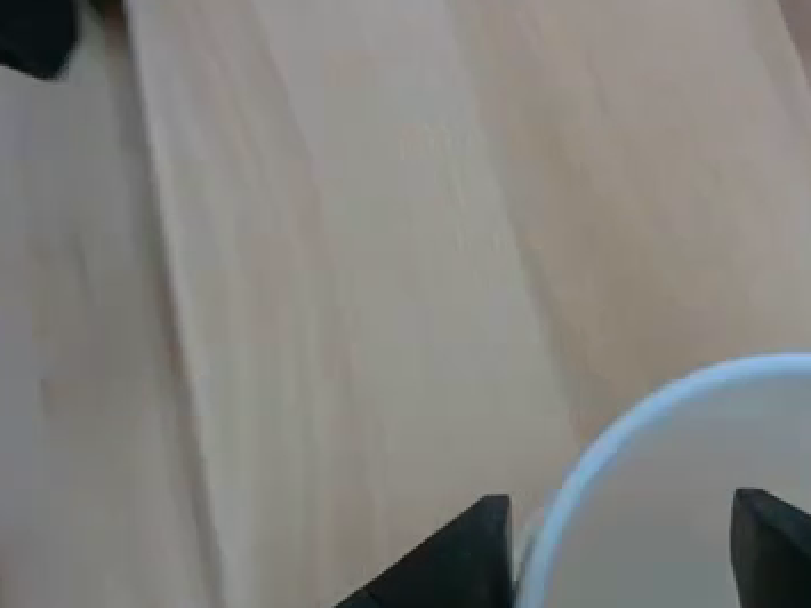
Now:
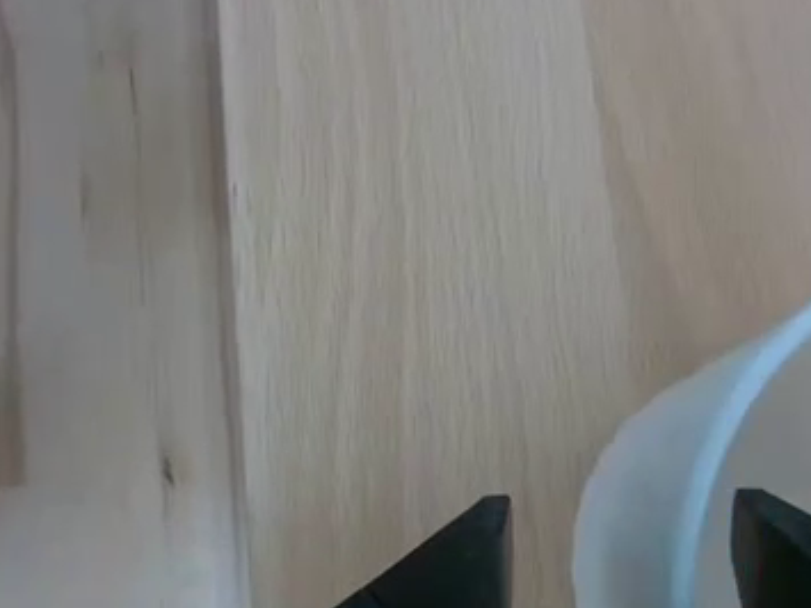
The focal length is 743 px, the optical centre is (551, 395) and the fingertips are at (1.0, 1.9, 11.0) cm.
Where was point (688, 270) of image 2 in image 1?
[618, 372]
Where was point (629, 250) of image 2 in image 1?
[564, 365]
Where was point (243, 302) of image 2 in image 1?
[213, 466]
